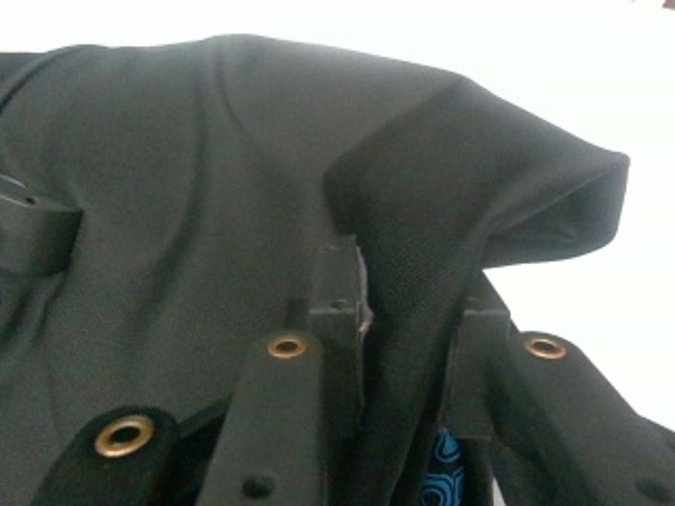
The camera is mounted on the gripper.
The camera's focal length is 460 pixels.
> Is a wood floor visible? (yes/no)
no
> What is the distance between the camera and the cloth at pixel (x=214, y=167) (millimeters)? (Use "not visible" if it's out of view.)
108 mm
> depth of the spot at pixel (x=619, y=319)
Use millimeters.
159 mm
